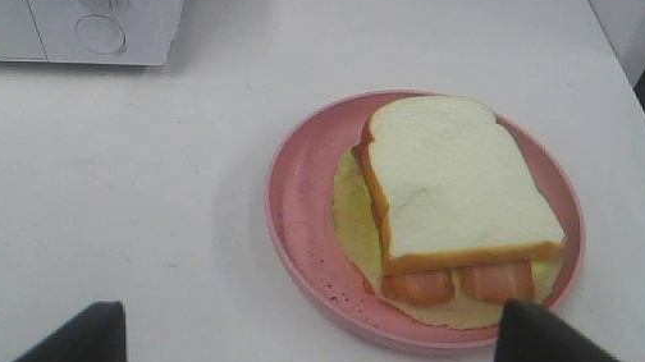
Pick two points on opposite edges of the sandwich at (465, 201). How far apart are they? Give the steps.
True size ≈ 12.7 cm
Endpoints: (353, 263), (527, 168)
Size in the image = sqrt((527 - 353)^2 + (263 - 168)^2) = 198 px
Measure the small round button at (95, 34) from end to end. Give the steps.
True size ≈ 3.5 cm
Endpoints: (77, 34), (124, 34)
Size in the image = 124 - 77 = 47 px
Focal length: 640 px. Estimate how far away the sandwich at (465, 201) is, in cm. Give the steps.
Depth = focal length * true size / size in the image = 640 * 12.7 / 198 = 41.1 cm
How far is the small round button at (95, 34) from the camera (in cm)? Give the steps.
Depth = focal length * true size / size in the image = 640 * 3.5 / 47 = 47.7 cm
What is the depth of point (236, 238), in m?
0.429
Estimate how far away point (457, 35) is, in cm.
58.6
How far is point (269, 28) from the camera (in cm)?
57.8
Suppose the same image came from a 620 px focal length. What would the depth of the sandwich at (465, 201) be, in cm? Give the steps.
Depth = focal length * true size / size in the image = 620 * 12.7 / 198 = 39.8 cm
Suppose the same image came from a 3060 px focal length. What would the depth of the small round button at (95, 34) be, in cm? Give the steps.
Depth = focal length * true size / size in the image = 3060 * 3.5 / 47 = 227.9 cm
